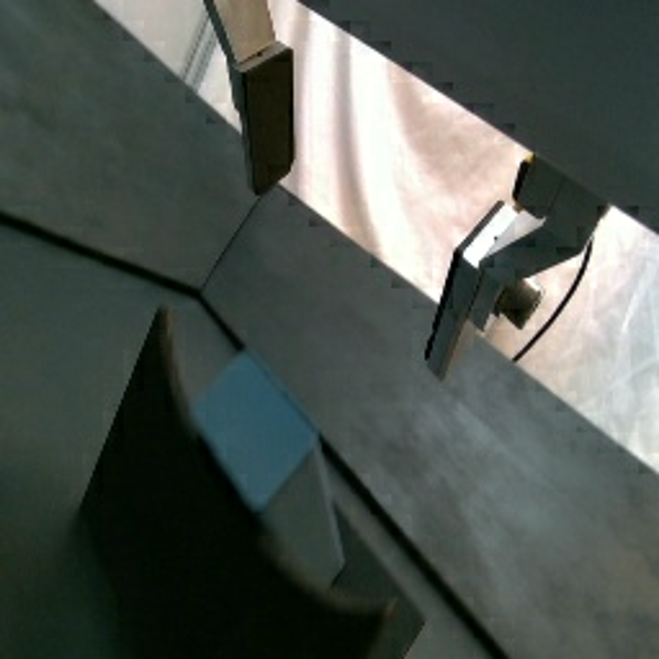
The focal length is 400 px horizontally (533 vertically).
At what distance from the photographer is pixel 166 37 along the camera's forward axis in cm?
89.6

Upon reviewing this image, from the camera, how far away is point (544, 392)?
40.2 cm

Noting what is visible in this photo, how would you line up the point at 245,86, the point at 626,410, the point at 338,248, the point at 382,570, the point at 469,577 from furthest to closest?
the point at 338,248, the point at 626,410, the point at 469,577, the point at 382,570, the point at 245,86

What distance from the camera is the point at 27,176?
0.34 m

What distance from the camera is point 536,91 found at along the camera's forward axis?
0.07 m

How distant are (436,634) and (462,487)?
0.10 metres

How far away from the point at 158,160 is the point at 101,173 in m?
0.07

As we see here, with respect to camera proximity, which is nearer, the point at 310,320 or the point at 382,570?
the point at 382,570

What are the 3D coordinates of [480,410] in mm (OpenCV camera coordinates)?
(153, 57, 389)

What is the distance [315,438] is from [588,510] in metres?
0.32

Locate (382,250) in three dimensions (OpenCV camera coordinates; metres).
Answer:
(0.094, -0.095, 0.629)

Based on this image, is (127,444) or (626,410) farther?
(626,410)

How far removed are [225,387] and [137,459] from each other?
0.159 feet

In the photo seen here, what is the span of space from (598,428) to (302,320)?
30.7 centimetres

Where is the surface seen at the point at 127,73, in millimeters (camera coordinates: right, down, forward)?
(-213, -213, 437)

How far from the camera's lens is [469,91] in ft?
0.26

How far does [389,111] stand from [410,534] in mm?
547

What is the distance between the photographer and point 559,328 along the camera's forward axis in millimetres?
488

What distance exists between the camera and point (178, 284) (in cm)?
47.2

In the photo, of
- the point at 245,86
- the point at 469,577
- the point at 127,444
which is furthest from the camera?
the point at 469,577

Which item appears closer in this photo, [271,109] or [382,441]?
[271,109]

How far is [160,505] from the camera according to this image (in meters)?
0.15

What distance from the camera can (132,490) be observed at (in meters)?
0.16
